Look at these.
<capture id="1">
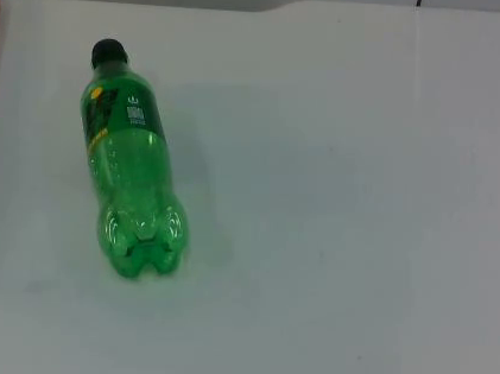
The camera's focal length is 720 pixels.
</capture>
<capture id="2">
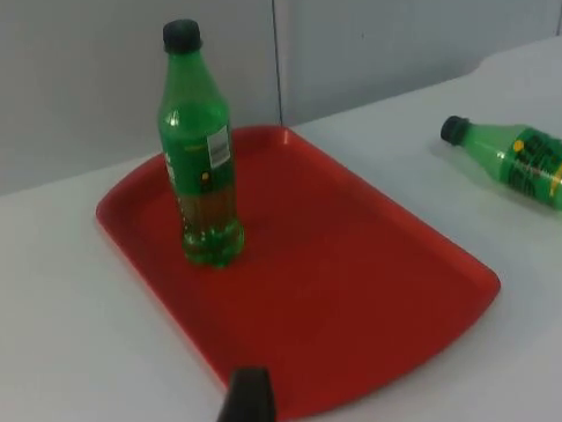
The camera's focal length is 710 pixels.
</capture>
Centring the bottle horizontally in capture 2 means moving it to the right.
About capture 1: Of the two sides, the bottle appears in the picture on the left.
